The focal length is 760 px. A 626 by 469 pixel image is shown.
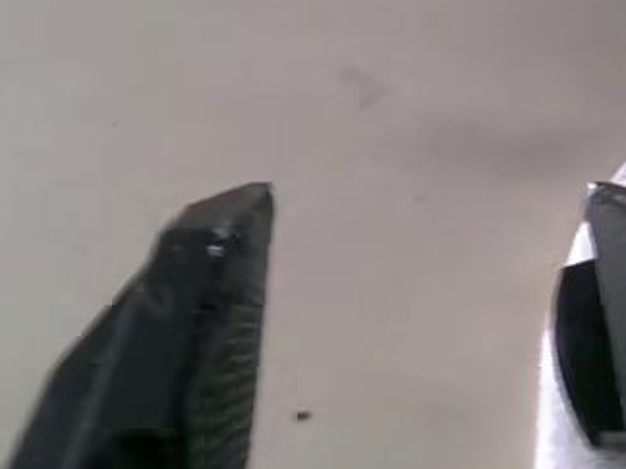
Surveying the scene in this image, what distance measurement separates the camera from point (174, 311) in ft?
0.232

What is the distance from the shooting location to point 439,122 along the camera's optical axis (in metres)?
0.154

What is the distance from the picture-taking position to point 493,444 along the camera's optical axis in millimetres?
113

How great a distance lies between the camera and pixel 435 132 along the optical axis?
0.153m

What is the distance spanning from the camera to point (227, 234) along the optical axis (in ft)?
0.260

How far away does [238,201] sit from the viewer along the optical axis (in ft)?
0.303

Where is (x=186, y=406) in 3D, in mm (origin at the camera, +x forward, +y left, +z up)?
(64, 10, -14)

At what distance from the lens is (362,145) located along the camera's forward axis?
5.94 inches

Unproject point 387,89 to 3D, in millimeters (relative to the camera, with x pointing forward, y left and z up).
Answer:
(159, -16, 31)

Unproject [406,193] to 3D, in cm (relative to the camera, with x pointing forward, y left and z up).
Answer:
(14.3, -1.8, 0.8)

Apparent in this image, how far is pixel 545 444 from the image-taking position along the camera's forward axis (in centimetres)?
11.1

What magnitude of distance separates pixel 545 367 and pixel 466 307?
1.6 centimetres

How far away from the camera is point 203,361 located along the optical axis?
0.067m
